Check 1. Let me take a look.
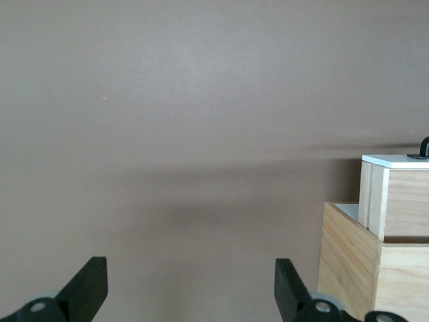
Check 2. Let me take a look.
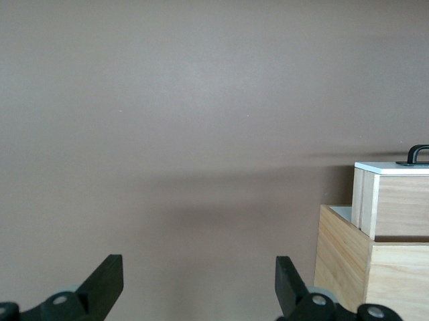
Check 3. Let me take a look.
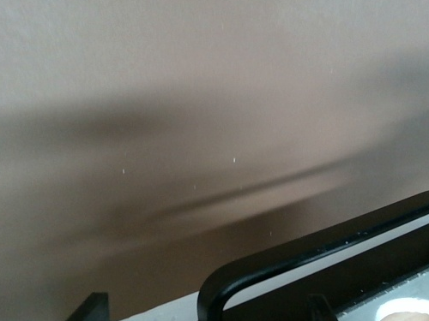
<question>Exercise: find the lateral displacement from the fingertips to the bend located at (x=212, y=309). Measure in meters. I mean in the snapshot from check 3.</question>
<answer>0.004 metres right.</answer>
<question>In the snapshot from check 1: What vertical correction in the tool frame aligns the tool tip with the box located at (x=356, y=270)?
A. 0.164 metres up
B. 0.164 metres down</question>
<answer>B</answer>
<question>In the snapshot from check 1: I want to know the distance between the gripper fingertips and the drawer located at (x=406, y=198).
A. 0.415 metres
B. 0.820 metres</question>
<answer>A</answer>
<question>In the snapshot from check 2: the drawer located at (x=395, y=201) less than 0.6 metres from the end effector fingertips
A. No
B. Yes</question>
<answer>B</answer>
